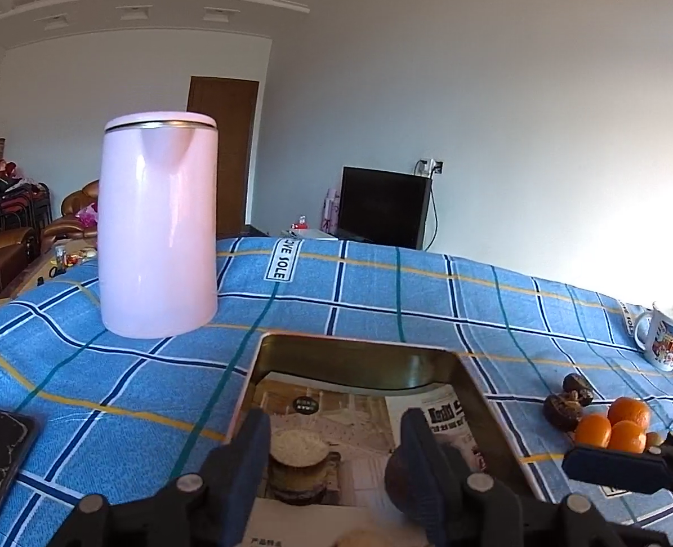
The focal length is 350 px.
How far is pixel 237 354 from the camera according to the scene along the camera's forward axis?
0.290 metres

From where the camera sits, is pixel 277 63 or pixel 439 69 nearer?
pixel 439 69

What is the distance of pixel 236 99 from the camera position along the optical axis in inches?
154.56

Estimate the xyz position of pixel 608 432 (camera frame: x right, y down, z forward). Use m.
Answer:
(0.222, 0.116, 0.191)

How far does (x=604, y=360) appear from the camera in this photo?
1.217ft

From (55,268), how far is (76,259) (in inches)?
5.36

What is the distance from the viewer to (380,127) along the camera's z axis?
7.127ft

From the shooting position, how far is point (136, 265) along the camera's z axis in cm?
28.3

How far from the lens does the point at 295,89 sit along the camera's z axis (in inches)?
128.43

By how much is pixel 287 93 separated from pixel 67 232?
104.53 inches

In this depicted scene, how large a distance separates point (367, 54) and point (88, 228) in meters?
2.736

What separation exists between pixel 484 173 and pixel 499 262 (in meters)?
0.443

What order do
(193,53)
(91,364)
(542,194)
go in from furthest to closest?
(193,53)
(542,194)
(91,364)

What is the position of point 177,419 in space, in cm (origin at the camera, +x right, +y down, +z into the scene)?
(-10.7, 9.3, 19.6)

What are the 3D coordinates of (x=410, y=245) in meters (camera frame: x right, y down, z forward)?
(0.383, -0.149, 1.760)

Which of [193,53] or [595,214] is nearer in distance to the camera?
[595,214]

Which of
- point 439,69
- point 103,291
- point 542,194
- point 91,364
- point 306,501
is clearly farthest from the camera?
point 439,69

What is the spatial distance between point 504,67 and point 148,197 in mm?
1744

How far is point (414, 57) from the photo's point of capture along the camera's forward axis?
1.842 m

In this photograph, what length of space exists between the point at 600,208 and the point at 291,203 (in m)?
2.814

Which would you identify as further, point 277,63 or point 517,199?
point 277,63

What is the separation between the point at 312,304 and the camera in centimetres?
41.3

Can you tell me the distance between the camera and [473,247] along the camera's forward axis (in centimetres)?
161.9
